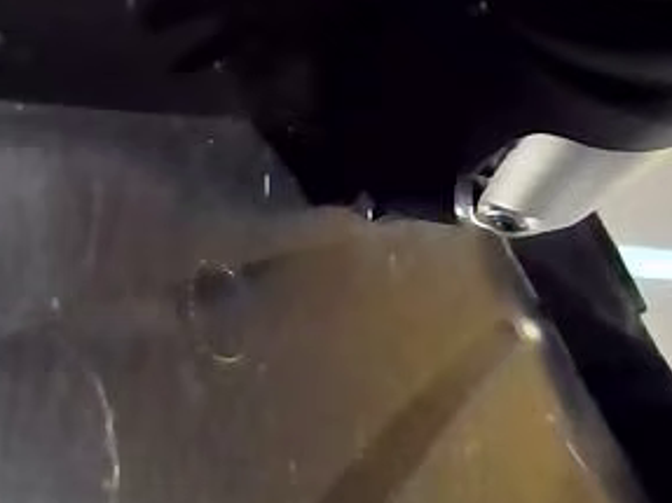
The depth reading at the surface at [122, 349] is 3.2 in.
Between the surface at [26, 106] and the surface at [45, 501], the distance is 2.4 in.
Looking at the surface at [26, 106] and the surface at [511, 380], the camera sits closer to the surface at [26, 106].
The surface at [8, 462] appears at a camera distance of 2.3 in.
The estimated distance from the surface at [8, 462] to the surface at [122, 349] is 1.0 in.
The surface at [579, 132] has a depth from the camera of 2.8 in.
